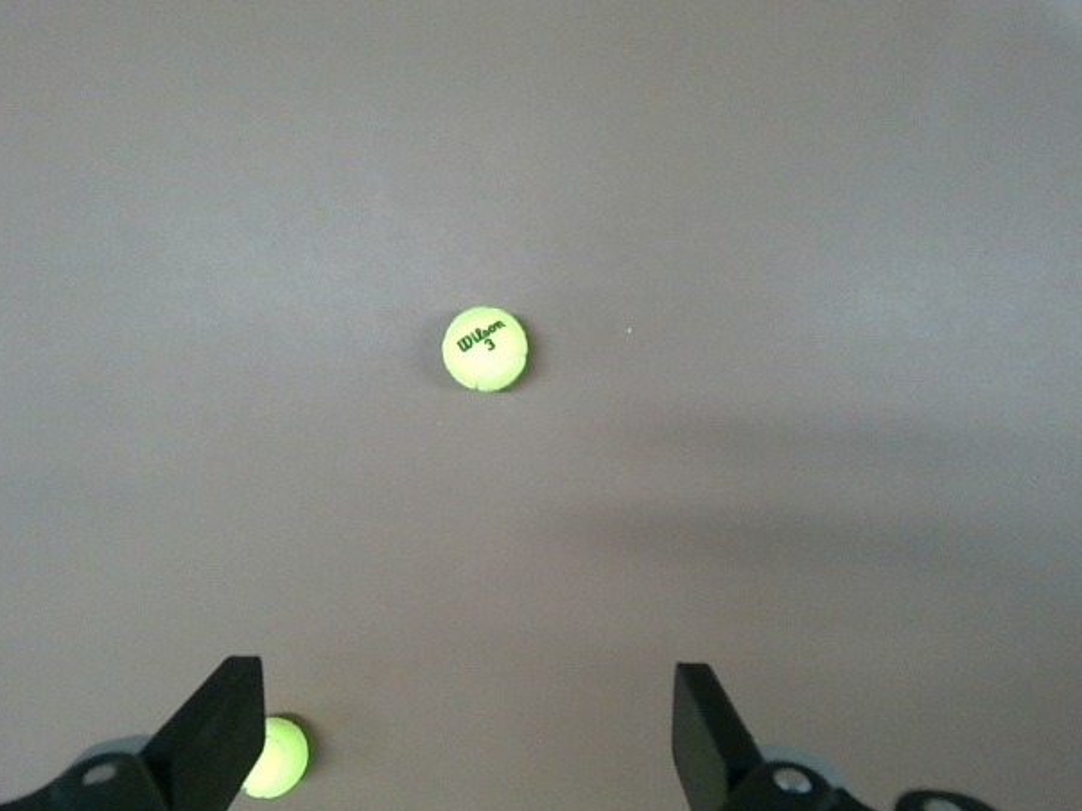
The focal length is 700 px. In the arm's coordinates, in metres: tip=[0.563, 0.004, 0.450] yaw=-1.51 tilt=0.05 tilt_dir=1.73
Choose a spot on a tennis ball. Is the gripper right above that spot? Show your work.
Tennis ball: pixel (485, 341)
Spot straight below the gripper: (529, 460)
Error right in the picture ≈ -0.031 m
Error up in the picture ≈ 0.102 m
Picture right, in the arm's axes = (cos(yaw), sin(yaw)) = (cos(-1.51), sin(-1.51)) = (0.061, -0.998)
Picture up, in the arm's axes = (-sin(yaw), cos(yaw)) = (0.998, 0.061)
Move = error right × picture right + error up × picture up = -0.031 × (0.061, -0.998) + 0.102 × (0.998, 0.061) = (0.100, 0.037) m
Target = tip + move = (0.563, 0.004) + (0.100, 0.037) = (0.663, 0.041) m
Length of the move = √(0.100² + 0.037²) = 0.107 m
Lined up (within 0.02 m)? 0.107 ≥ 0.02, so no
